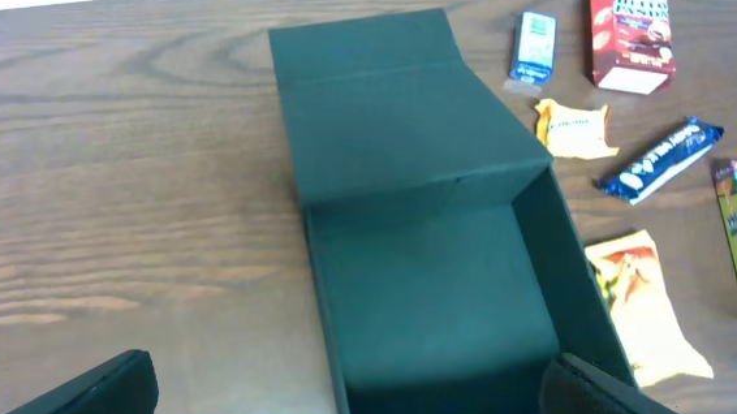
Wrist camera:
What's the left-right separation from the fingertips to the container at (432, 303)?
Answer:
Measured sideways from the fingers, the position of the container at (432, 303) is 75 mm right.
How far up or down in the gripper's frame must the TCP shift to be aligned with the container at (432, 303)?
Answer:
The up/down move of the end effector in its own frame that lines it up with the container at (432, 303) is 149 mm down.
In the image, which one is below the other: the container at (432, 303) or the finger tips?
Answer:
In the image, the finger tips are below the container at (432, 303).
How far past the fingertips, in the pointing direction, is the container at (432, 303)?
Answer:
The along-axis distance from the fingertips to the container at (432, 303) works out to 228 mm.
